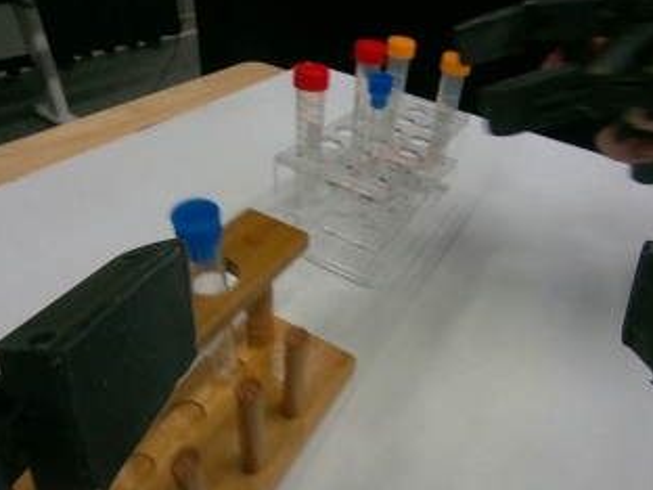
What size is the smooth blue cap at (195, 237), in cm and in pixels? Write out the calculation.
Actual size ≈ 2.2 cm
Endpoints: (195, 197), (195, 260)
Size in pixels = 260 − 197 = 63 px
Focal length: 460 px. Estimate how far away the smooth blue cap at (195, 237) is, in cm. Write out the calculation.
Depth = focal length × actual size / size in pixels = 460 × 2.2 / 63 = 16.1 cm
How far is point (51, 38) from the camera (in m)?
1.94
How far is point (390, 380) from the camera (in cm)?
25.4
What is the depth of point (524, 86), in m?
0.19
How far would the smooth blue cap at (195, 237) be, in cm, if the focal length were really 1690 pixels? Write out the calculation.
Depth = focal length × actual size / size in pixels = 1690 × 2.2 / 63 = 59.0 cm
